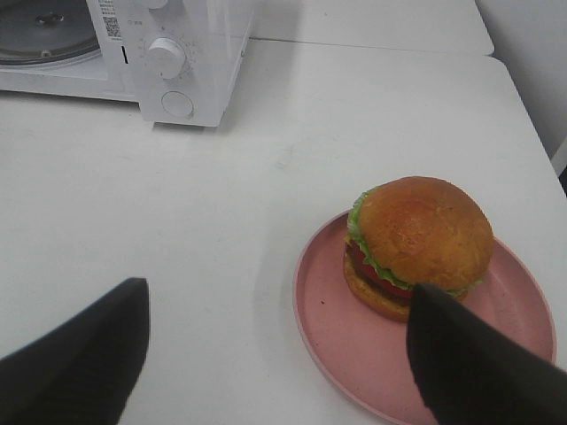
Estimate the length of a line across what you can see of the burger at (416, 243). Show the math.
Physical size ≈ 12.3 cm
Edge pixels: (344, 272), (486, 217)
Size in pixels = √((486 − 344)² + (272 − 217)²) = 152 px
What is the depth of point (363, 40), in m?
0.694
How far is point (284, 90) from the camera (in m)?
0.603
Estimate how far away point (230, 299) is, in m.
0.389
